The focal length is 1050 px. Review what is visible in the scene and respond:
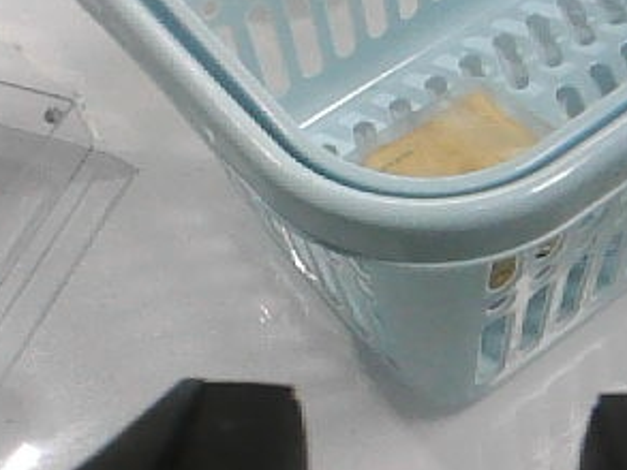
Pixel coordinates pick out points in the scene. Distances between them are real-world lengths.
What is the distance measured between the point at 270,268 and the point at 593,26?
20.3cm

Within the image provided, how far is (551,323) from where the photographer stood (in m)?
0.405

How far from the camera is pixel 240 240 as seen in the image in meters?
0.479

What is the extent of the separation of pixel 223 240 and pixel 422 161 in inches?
4.28

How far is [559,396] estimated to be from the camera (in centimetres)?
41.6

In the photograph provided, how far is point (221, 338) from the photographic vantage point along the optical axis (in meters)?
0.454

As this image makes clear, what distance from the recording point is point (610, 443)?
101 mm

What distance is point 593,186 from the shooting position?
26.0cm

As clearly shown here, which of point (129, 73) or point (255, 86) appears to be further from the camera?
point (129, 73)

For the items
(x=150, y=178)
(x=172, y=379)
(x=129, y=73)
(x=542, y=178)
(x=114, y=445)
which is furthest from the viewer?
(x=129, y=73)

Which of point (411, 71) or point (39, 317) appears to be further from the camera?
point (411, 71)

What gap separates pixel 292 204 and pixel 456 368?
0.138m

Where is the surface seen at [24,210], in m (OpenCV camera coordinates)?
(-0.131, -0.012, 0.507)

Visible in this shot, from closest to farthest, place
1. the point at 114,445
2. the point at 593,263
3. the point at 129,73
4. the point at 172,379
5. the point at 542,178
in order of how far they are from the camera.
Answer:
the point at 114,445, the point at 542,178, the point at 593,263, the point at 172,379, the point at 129,73

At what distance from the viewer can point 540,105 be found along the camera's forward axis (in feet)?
1.612

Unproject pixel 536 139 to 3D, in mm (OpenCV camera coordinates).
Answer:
(90, -39, 416)

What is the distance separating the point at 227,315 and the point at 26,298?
9.0 centimetres

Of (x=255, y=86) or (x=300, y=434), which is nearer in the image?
(x=300, y=434)

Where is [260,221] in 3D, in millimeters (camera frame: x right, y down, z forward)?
(-24, -6, 480)

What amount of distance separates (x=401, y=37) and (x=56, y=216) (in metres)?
0.182

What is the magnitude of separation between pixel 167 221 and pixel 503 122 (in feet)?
0.534

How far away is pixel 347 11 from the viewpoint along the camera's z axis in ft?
1.575

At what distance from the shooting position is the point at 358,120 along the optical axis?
1.648 feet
